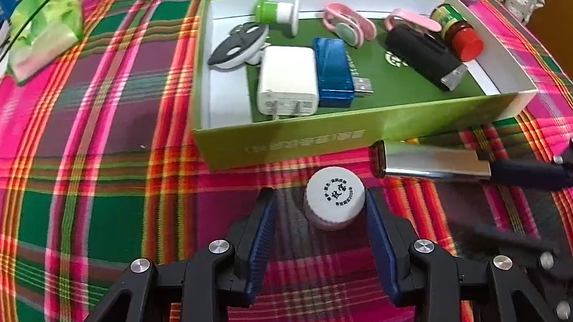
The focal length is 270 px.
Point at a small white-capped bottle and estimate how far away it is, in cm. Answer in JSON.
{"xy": [334, 204], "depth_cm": 11.3}
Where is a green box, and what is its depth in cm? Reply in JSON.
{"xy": [363, 125], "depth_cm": 12.9}
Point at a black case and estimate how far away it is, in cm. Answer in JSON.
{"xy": [424, 57], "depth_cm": 18.6}
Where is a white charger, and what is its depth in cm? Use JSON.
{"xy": [288, 81], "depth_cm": 14.5}
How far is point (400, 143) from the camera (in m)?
0.146
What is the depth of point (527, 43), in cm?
29.2
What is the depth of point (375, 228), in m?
0.095
